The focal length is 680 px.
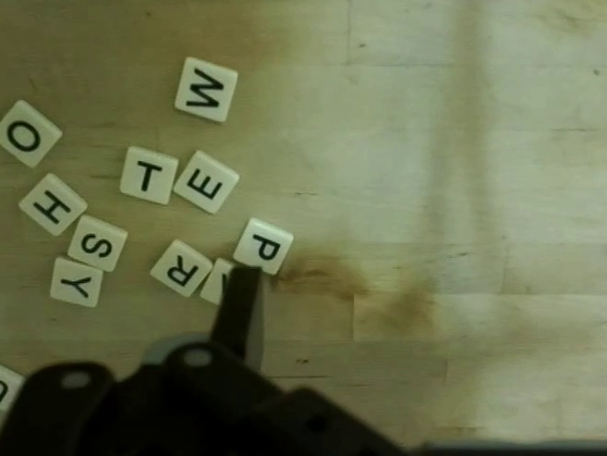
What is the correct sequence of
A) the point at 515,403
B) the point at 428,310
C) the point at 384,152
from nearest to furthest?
the point at 384,152 → the point at 428,310 → the point at 515,403

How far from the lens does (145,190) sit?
0.841ft

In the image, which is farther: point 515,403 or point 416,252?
point 515,403

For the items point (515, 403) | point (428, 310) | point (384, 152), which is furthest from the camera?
point (515, 403)

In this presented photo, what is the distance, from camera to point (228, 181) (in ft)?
0.84

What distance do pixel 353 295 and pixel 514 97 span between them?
0.10 metres

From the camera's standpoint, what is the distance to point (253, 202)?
26.1cm

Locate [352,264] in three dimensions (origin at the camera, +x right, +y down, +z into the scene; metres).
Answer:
(0.020, 0.014, 0.272)

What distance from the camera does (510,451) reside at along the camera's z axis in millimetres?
95

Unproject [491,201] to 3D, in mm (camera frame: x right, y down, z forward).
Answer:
(72, -10, 259)

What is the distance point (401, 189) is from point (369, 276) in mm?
40

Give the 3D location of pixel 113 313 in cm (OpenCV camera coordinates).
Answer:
(-7.9, 3.5, 28.2)

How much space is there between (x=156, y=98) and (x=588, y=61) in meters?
0.15

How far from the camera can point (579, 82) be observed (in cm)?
23.9

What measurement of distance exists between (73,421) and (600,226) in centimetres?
22.4

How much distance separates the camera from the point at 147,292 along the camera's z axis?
0.28 m

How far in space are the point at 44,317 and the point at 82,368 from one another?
189mm

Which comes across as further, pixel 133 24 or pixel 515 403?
pixel 515 403

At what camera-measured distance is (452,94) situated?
242 mm

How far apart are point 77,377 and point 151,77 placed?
6.10 inches

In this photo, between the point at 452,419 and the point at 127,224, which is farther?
the point at 452,419

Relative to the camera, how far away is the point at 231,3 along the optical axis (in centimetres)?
22.9

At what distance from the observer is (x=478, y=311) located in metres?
0.28
